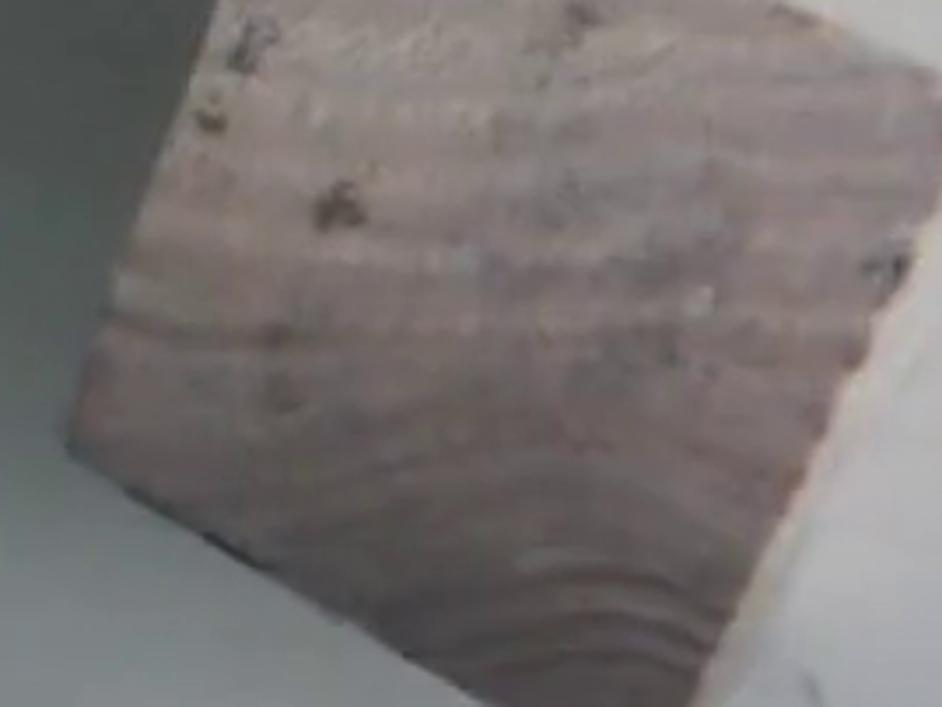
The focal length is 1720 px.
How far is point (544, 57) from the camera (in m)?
0.107
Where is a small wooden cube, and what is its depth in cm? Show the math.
Pixel: (530, 222)
Edge pixels: (174, 135), (821, 438)
Size in the image = sqrt((821 - 174)^2 + (438 - 135)^2) = 714 px
Real size: about 4.7 cm
Depth = focal length * real size / size in the image = 1720 * 4.7 / 714 = 11.3 cm
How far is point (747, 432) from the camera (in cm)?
10.6
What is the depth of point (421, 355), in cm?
11.2
